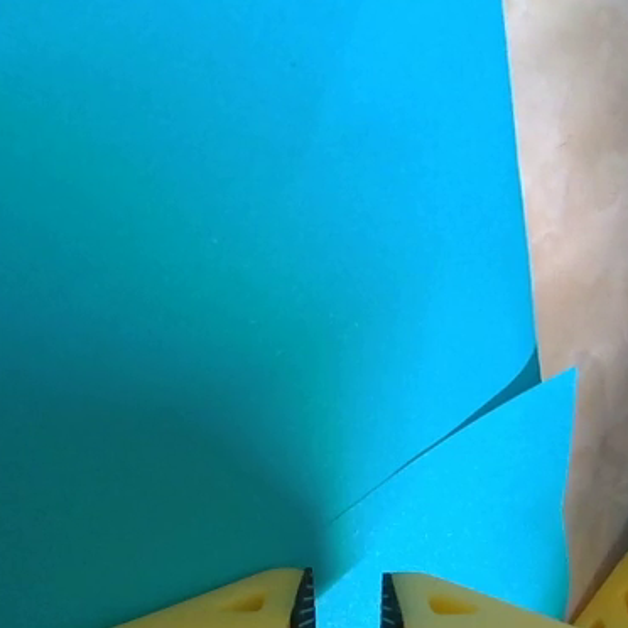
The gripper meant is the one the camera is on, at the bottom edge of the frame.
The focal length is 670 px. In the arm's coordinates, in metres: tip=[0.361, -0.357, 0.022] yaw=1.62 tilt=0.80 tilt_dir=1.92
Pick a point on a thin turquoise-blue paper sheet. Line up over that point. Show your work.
Thin turquoise-blue paper sheet: at (171, 260)
Going straight down, the gripper lands at: (314, 582)
Gap right in the image ≈ -0.021 m
Gap up in the image ≈ 0.049 m
Image right, in the arm's axes = (cos(yaw), sin(yaw)) = (cos(1.62), sin(1.62)) = (-0.049, 0.999)
Image up, in the arm's axes = (-sin(yaw), cos(yaw)) = (-0.999, -0.049)
Move = gap right × image right + gap up × image up = -0.021 × (-0.049, 0.999) + 0.049 × (-0.999, -0.049) = (-0.048, -0.023) m
New position = tip + move = (0.361, -0.357) + (-0.048, -0.023) = (0.313, -0.380) m
Length of the move = √((-0.048)² + (-0.023)²) = 0.053 m
Already lined up (within 0.02 m)? 0.053 ≥ 0.02, so no
